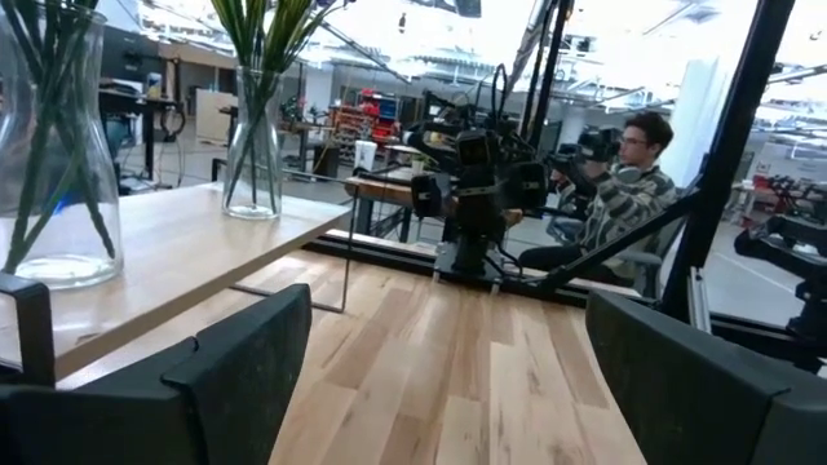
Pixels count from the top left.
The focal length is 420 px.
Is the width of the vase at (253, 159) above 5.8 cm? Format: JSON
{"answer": false}
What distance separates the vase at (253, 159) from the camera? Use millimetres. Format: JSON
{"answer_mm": 414}
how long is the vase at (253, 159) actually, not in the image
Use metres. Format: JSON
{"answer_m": 0.142}
